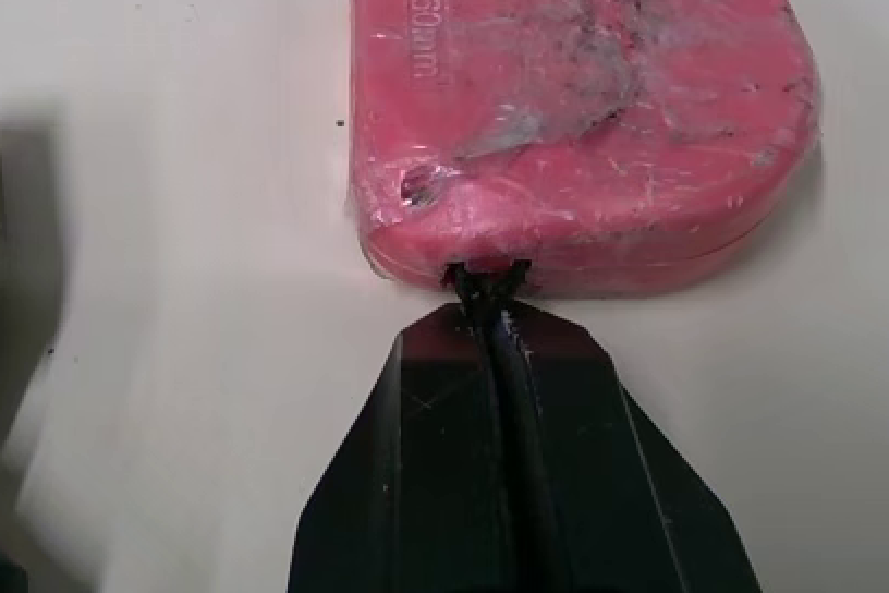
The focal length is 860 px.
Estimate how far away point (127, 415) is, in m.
0.095
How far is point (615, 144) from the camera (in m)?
0.096
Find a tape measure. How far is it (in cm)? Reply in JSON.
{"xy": [580, 90], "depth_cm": 9.9}
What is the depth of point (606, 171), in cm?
9.5
